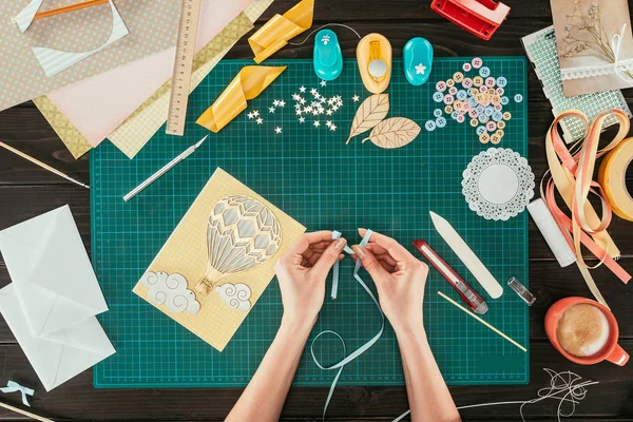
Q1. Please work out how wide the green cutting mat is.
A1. 60 cm

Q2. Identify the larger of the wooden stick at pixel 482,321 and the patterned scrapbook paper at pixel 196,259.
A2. The patterned scrapbook paper

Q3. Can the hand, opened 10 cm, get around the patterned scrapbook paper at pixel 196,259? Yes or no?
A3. No

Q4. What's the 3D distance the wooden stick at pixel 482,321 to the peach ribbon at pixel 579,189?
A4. 22 cm

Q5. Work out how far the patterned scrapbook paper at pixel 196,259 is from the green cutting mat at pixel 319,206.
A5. 19 cm

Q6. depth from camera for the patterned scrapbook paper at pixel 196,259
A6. 79 cm

